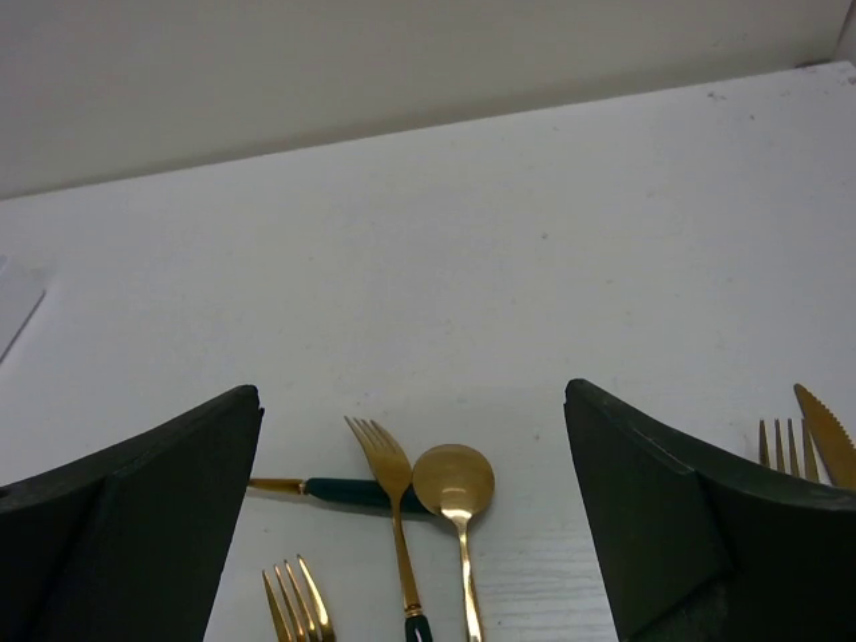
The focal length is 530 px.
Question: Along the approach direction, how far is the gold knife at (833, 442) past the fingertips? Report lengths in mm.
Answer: 33 mm

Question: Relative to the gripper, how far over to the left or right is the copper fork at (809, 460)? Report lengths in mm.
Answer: 181 mm right

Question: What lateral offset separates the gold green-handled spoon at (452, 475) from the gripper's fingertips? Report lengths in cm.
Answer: 1.6 cm right

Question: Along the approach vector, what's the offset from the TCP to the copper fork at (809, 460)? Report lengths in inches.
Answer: 1.0 in

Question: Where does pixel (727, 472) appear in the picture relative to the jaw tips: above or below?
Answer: below

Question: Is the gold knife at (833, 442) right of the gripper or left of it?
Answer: right

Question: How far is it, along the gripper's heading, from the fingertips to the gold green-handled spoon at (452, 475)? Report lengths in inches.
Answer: 1.1 in

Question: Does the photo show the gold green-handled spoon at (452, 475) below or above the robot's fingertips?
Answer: below

